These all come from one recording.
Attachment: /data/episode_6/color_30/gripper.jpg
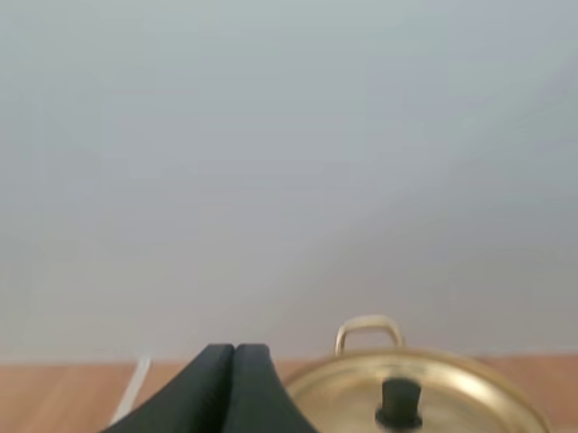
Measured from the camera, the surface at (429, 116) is 44.6 cm away.
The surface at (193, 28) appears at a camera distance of 42.4 cm.
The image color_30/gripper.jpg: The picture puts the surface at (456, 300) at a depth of 49.4 cm.
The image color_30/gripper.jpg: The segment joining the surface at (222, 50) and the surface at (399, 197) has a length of 20.2 cm.
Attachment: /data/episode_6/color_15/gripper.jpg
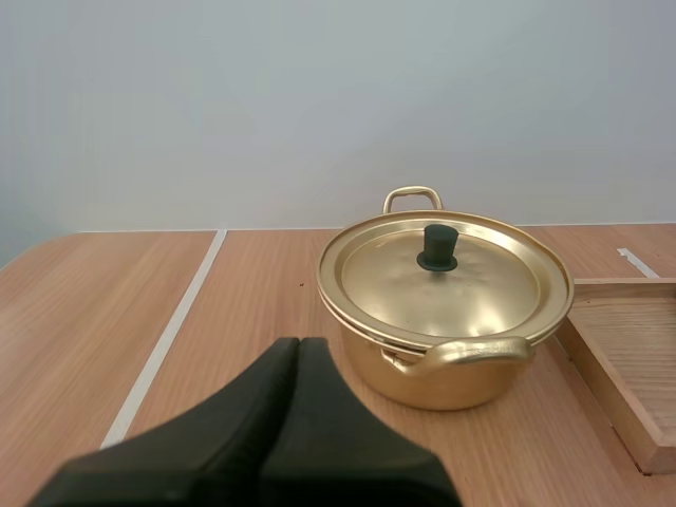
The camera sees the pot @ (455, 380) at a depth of 23.5 cm.
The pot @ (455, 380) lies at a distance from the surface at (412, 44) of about 31.8 cm.
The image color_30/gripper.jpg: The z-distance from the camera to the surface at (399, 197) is 46.6 cm.
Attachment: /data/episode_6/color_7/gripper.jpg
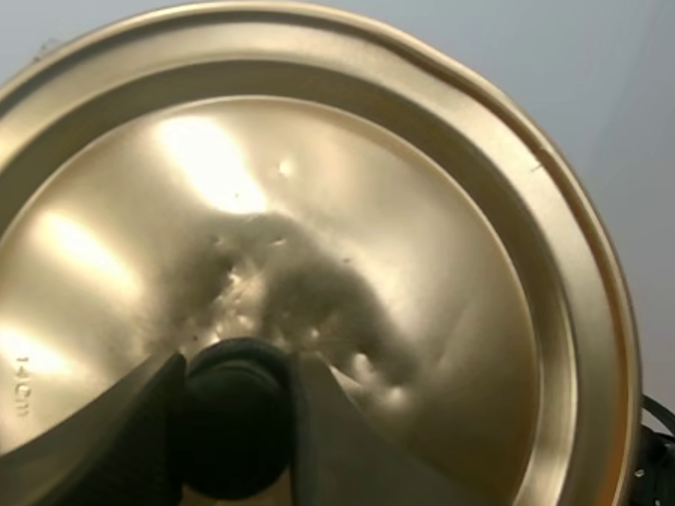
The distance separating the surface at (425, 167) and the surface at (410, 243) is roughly 1.8 cm.
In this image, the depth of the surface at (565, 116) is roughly 46.5 cm.
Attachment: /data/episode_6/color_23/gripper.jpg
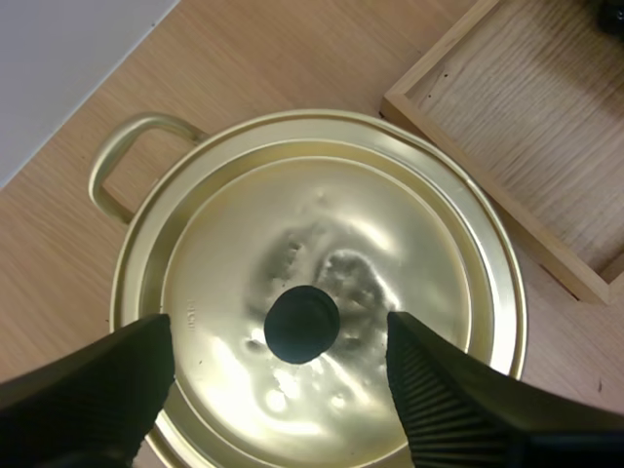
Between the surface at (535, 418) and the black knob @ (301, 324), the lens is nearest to the surface at (535, 418).
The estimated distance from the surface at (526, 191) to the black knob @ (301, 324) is 15.9 cm.
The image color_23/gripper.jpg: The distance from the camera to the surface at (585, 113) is 21.2 cm.
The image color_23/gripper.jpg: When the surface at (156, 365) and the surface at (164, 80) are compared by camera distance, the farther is the surface at (164, 80).
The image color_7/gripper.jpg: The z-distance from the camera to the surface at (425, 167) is 14.1 cm.
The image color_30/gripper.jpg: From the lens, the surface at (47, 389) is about 46.6 cm away.
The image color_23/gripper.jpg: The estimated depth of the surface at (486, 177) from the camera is 20.2 cm.
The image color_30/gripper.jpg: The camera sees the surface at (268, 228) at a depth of 47.5 cm.
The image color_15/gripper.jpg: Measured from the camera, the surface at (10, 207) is 48.7 cm away.
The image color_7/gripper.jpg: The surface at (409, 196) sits 14.2 cm from the camera.
